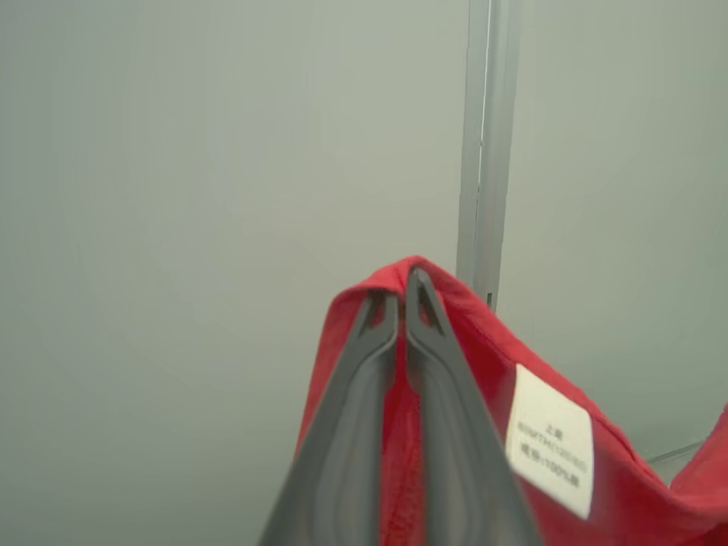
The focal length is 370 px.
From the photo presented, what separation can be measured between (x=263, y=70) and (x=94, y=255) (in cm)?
26.3

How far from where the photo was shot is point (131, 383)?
426 millimetres

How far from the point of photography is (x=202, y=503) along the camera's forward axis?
482 mm

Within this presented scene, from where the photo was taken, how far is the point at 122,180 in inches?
15.20

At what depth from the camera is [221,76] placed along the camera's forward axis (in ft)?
1.28

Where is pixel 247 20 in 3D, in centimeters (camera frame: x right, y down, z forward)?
(-12.3, -26.7, 38.5)

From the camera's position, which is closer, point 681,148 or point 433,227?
point 433,227

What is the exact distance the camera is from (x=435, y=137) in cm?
47.4

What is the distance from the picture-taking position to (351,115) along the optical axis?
1.436 feet

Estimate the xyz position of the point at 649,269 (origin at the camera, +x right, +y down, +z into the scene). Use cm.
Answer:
(51.9, -0.6, 63.3)

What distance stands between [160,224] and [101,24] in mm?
199

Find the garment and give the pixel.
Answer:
(479, 342)

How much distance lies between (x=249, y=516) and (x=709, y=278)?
0.93 meters

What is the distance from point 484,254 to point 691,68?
50.0cm

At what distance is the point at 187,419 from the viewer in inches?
17.84

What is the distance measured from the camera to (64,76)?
0.35 metres

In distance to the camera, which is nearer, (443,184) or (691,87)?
(443,184)

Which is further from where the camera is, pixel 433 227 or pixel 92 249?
pixel 433 227

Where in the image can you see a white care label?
(551, 439)
